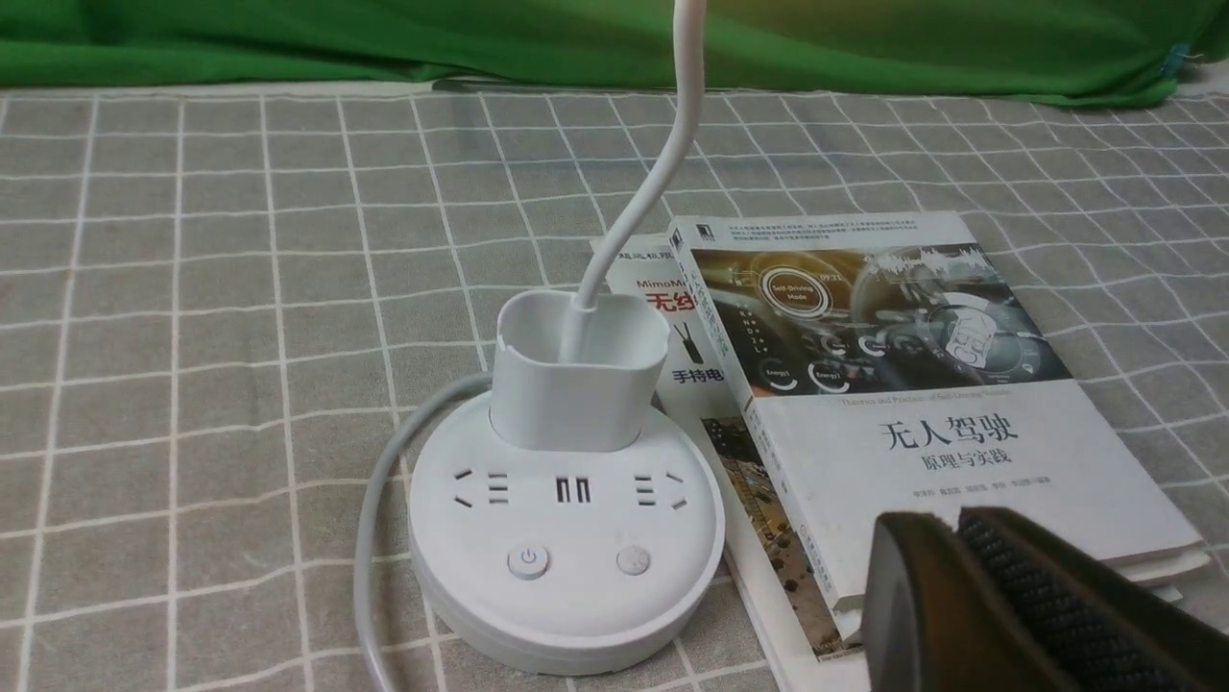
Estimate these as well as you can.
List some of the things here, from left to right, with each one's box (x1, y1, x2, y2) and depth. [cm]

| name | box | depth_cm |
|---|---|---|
| green cloth | [0, 0, 1229, 106] | 73.2 |
| white desk lamp | [353, 0, 725, 692] | 35.0 |
| paperback book | [668, 213, 1208, 641] | 43.3 |

